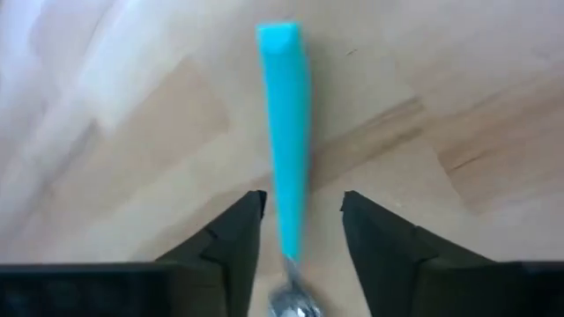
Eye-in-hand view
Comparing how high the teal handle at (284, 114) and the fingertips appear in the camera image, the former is higher.
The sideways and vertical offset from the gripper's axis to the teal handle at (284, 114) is 0.009 metres left and 0.030 metres up.
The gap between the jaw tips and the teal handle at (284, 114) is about 0.041 metres.
